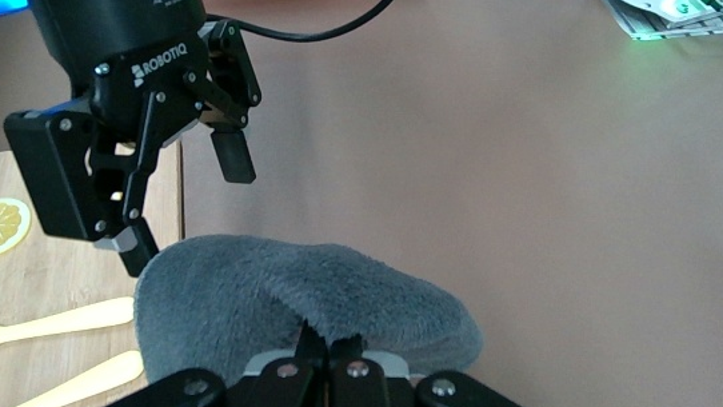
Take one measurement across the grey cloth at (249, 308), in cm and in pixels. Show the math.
Physical span ≈ 10.1 cm
Endpoints: (136, 315), (452, 297)
Span in pixels = √((452 - 136)² + (315 - 297)²) = 317 px
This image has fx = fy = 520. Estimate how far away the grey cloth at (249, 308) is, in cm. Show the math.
Distance = focal length · physical span / span in pixels = 520 · 10.1 / 317 = 16.6 cm
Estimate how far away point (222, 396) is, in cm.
10.9
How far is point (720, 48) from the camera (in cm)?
75.7
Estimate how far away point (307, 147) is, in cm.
59.7
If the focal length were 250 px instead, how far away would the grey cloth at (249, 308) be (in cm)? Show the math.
Distance = focal length · physical span / span in pixels = 250 · 10.1 / 317 = 8.0 cm
